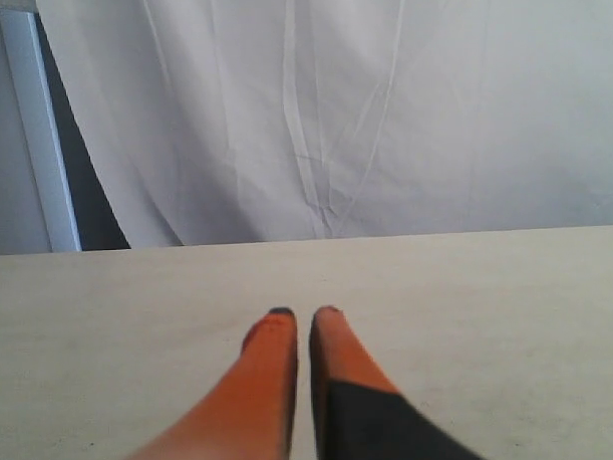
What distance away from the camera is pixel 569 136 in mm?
775

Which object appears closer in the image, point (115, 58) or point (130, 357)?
point (130, 357)

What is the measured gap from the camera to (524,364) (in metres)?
0.438

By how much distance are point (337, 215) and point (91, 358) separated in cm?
44.7

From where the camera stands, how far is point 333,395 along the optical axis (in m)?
0.081

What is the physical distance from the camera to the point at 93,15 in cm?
67.2

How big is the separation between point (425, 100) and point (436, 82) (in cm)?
3.0

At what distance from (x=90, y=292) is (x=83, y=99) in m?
0.312

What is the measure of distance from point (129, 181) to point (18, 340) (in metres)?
0.333

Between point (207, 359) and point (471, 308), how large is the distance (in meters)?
0.270

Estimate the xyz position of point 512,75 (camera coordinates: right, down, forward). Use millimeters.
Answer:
(306, -230, 736)

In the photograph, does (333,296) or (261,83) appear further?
(261,83)

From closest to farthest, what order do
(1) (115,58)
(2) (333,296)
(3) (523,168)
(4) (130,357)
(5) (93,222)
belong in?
(4) (130,357), (2) (333,296), (1) (115,58), (3) (523,168), (5) (93,222)

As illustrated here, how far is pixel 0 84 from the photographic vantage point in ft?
2.870

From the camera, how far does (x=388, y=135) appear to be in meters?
0.759

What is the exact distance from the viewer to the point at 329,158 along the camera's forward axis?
766 millimetres

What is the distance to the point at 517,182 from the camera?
80.2 cm

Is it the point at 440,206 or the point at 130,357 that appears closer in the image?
the point at 130,357

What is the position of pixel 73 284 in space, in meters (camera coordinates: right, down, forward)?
(-0.270, 0.063, 0.579)

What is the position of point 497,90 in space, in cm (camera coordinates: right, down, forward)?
(28.7, -20.9, 74.4)

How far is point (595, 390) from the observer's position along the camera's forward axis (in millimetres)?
409

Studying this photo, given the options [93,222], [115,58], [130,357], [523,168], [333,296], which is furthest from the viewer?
[93,222]

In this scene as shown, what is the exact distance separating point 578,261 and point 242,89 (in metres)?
0.502
